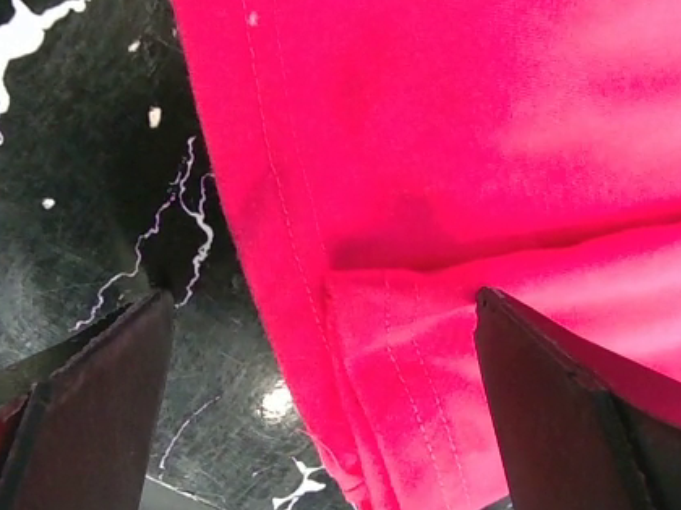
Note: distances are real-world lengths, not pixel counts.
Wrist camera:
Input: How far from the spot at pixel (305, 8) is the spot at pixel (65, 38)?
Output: Somewhere around 49 mm.
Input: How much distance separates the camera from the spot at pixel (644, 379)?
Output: 93 mm or so.
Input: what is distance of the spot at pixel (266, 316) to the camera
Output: Close to 148 mm.
